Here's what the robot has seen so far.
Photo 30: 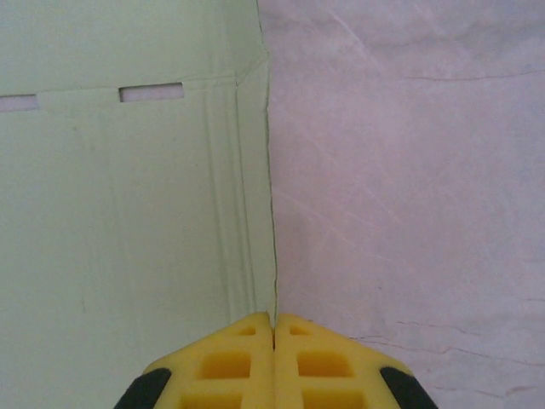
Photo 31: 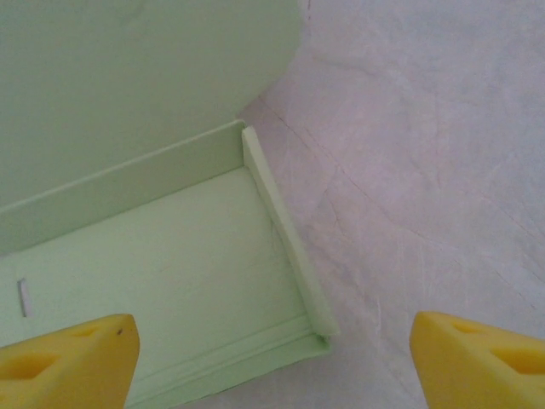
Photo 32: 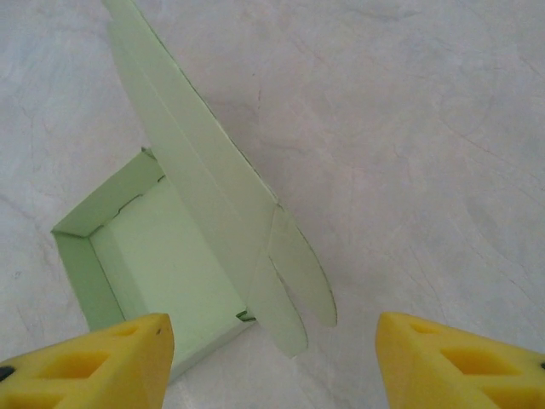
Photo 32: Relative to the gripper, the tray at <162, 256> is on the left.
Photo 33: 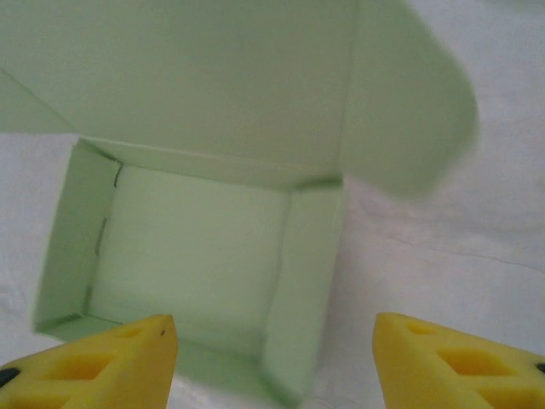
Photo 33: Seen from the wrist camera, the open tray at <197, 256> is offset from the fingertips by 1.8 inches left.
